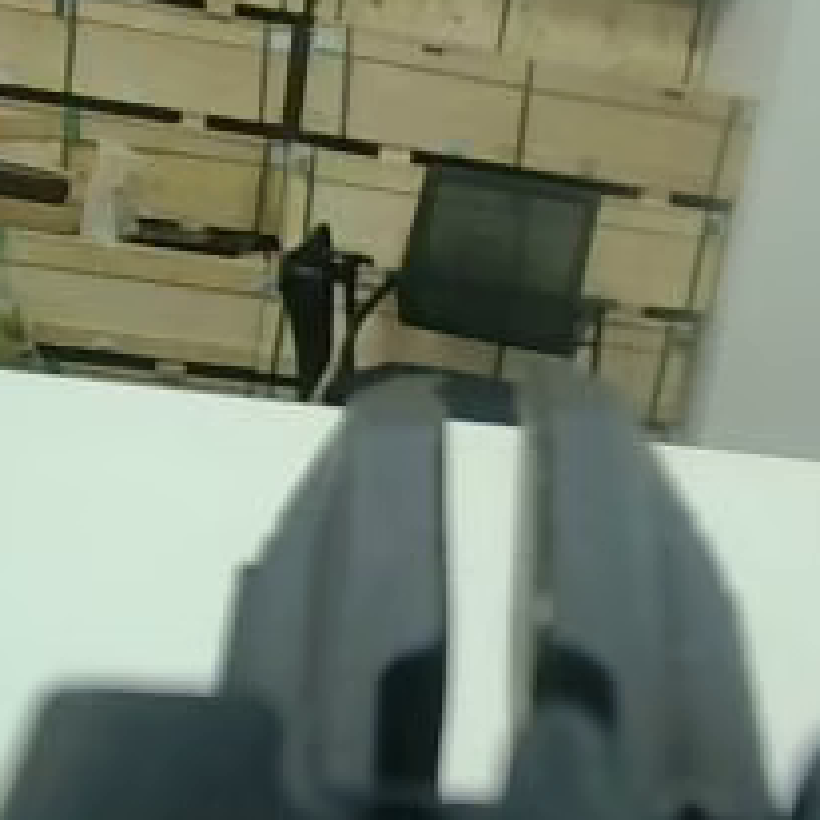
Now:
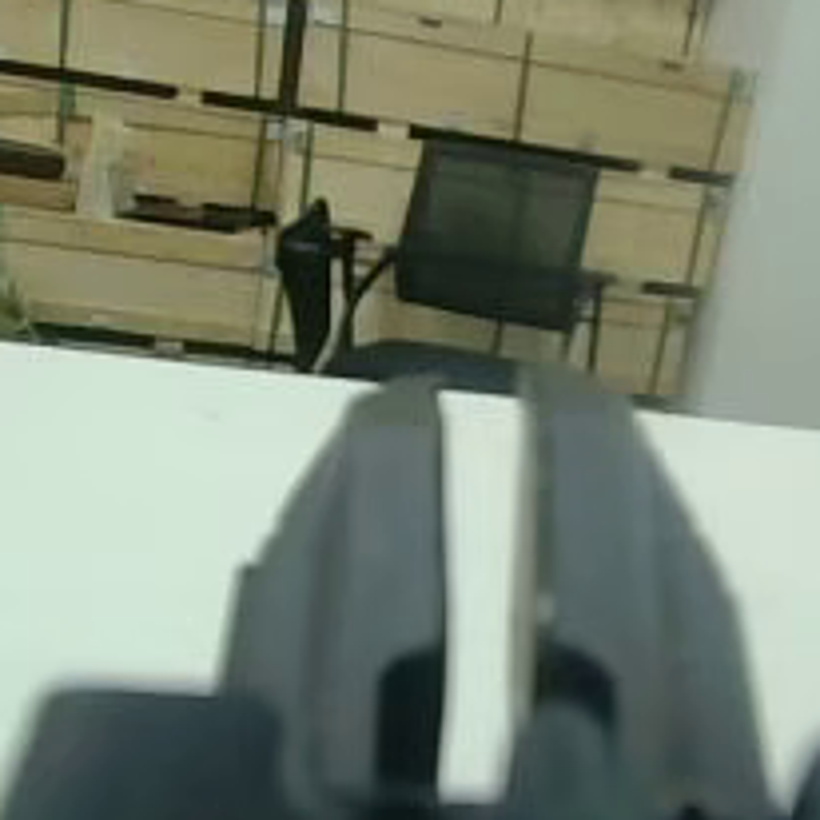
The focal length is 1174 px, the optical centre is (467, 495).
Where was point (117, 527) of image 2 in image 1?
[126, 558]
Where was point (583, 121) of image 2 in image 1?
[584, 147]
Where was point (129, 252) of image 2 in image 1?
[132, 275]
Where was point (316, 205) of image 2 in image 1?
[319, 229]
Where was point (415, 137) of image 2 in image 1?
[418, 162]
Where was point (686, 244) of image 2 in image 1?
[687, 270]
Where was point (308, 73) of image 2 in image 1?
[311, 99]
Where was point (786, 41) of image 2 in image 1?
[785, 70]
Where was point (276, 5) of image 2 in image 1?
[280, 32]
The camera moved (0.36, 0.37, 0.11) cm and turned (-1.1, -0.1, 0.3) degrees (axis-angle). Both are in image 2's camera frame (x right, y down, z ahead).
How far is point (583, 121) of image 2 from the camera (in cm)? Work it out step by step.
Match in image 1: (584, 147)
Lens distortion: small
With the camera's turn undone = (584, 147) rotated by (1.1, 0.1, -0.3) degrees = (585, 122)
Disparity in x = 585 - 583 = 2 px, too small to triangulate
Estimated depth: about 275.2 cm
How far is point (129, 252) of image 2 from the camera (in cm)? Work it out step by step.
Match in image 1: (132, 275)
Lens distortion: small
With the camera's turn undone = (132, 275) rotated by (1.1, 0.1, -0.3) degrees = (132, 253)
Disparity in x = 132 - 129 = 3 px, too small to triangulate
Estimated depth: about 285.8 cm
